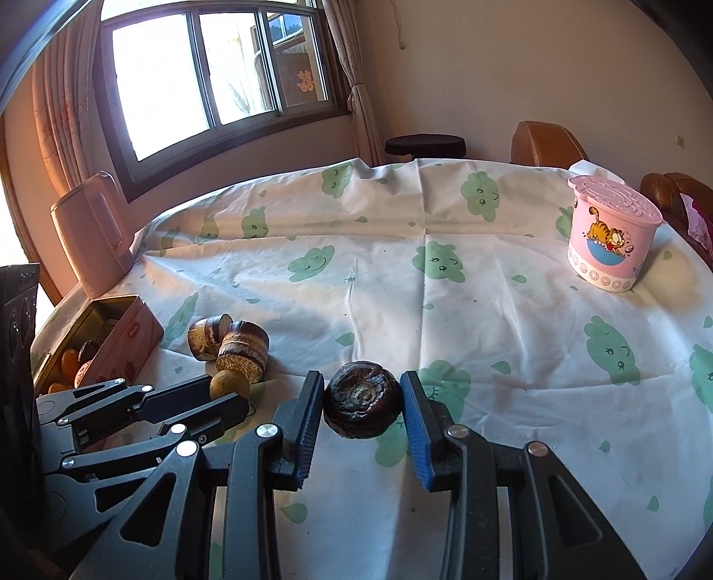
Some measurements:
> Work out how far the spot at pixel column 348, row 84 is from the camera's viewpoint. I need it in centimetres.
About 164.5 cm from the camera.
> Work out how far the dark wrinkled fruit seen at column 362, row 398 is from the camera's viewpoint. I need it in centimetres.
About 10.8 cm from the camera.
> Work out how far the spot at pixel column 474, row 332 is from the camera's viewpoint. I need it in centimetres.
About 16.9 cm from the camera.
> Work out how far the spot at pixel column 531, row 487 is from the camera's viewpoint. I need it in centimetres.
About 5.0 cm from the camera.
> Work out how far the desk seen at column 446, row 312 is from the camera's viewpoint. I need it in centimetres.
About 18.5 cm from the camera.
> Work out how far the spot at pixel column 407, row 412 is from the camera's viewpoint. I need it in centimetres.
About 10.1 cm from the camera.
